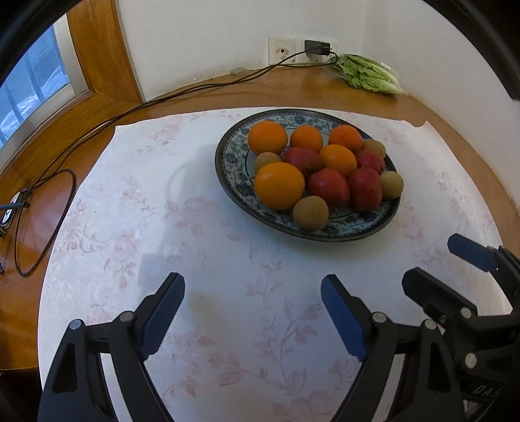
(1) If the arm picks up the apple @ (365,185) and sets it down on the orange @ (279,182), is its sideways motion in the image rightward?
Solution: no
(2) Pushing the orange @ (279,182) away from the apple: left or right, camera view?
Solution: left
